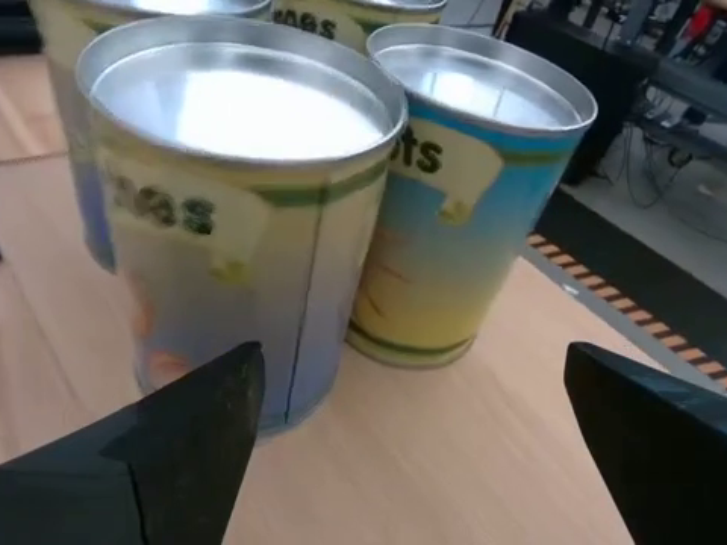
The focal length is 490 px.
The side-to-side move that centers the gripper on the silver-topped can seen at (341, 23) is two centimetres left.
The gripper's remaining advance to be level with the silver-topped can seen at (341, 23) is ten centimetres.
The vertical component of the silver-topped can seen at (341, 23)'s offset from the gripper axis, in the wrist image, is eight centimetres up.
